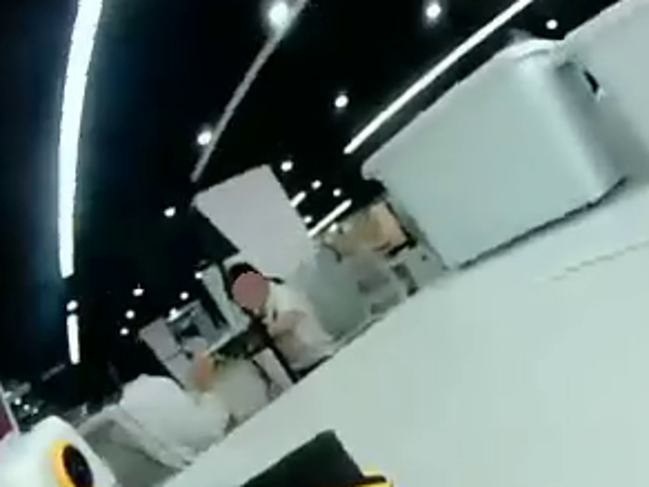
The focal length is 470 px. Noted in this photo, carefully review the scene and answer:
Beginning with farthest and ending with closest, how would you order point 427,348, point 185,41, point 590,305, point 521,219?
point 185,41 → point 521,219 → point 427,348 → point 590,305

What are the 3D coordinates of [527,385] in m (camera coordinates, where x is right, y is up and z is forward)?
(0.114, -0.077, 0.236)

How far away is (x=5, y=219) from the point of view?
318.6cm

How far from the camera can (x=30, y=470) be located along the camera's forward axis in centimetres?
13.4

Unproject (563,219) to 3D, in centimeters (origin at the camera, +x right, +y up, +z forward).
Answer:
(40.4, 5.4, 73.1)

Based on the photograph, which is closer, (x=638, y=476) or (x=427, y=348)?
(x=638, y=476)

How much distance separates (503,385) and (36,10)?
2.837m

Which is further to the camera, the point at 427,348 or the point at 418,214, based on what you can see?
the point at 418,214

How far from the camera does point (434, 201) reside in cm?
86.9

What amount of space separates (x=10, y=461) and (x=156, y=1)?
10.348ft

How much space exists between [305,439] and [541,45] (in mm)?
654

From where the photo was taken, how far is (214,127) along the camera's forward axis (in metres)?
4.290

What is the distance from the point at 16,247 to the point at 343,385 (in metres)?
4.115

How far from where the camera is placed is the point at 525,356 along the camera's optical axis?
0.917 feet

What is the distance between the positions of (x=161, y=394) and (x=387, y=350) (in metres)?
1.176

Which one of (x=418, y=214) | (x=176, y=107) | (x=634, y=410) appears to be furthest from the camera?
(x=176, y=107)

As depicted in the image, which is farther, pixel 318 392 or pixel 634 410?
pixel 318 392

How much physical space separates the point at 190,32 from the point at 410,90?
2519mm

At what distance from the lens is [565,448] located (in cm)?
15.8

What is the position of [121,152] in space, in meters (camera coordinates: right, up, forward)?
(-1.752, 0.839, 3.762)

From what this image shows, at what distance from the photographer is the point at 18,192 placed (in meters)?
3.100

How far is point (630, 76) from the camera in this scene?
52.3 centimetres

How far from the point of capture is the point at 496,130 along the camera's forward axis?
70.7 cm
